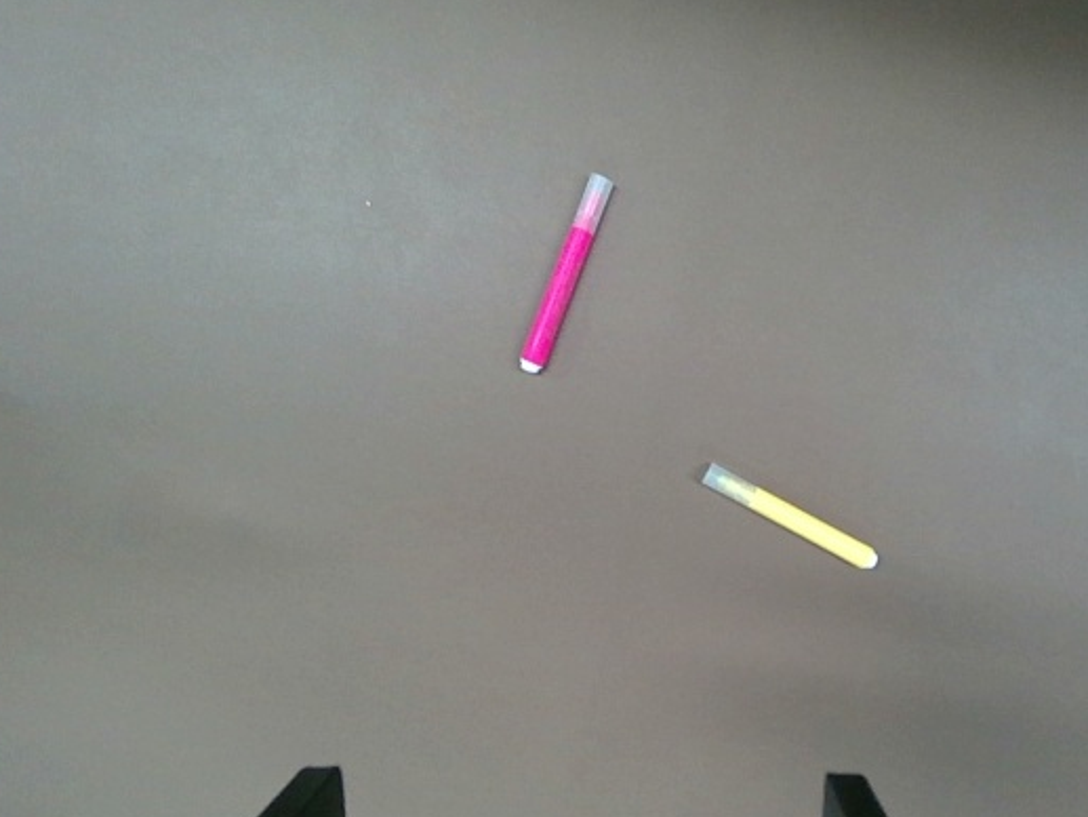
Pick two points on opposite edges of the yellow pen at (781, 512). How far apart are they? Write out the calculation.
True size: about 13.5 cm
Opposite edges: (706, 472), (876, 563)
Apparent size = sqrt((876 - 706)^2 + (563 - 472)^2) = 193 px
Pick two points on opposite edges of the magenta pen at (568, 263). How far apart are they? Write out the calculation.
True size: about 13.4 cm
Opposite edges: (529, 370), (601, 177)
Apparent size = sqrt((601 - 529)^2 + (370 - 177)^2) = 206 px
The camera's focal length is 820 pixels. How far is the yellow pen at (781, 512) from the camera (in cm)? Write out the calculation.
Distance from the camera = focal length * true size / apparent size = 820 * 13.5 / 193 = 57.4 cm
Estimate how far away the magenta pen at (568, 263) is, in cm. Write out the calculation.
Distance from the camera = focal length * true size / apparent size = 820 * 13.4 / 206 = 53.3 cm
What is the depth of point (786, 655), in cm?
58.3
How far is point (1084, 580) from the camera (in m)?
0.57
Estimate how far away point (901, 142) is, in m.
0.53
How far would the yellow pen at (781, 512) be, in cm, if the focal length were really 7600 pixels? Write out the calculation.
Distance from the camera = focal length * true size / apparent size = 7600 * 13.5 / 193 = 531.6 cm
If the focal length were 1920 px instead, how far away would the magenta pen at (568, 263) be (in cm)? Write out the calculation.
Distance from the camera = focal length * true size / apparent size = 1920 * 13.4 / 206 = 124.9 cm
